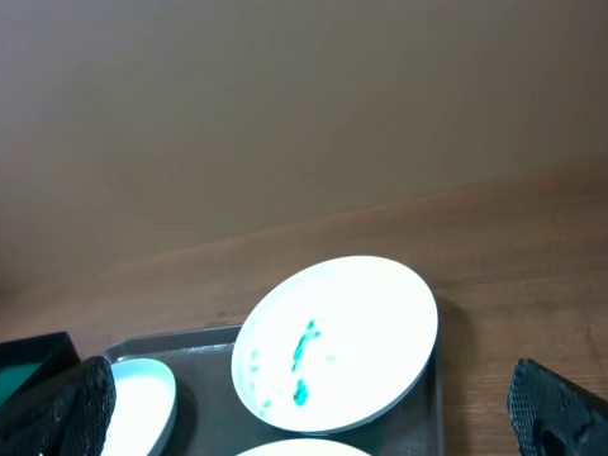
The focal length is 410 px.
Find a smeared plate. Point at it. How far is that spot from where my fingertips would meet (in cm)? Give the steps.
Where the fingertips would meet: at (310, 377), depth ≈ 9.5 cm
Smeared plate: at (333, 346), depth ≈ 36.1 cm
Ahead = object depth - fingertip depth = 36.1 - 9.5 = 26.6 cm
Right of the fingertips ≈ 2.0 cm
Down from the fingertips ≈ 7.1 cm
Total distance = √(ahead² + right² + down²) = √(26.6² + 2.0² + 7.1²) = 27.6 cm
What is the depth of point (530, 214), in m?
0.464
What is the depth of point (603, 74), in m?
0.484
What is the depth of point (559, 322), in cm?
31.7
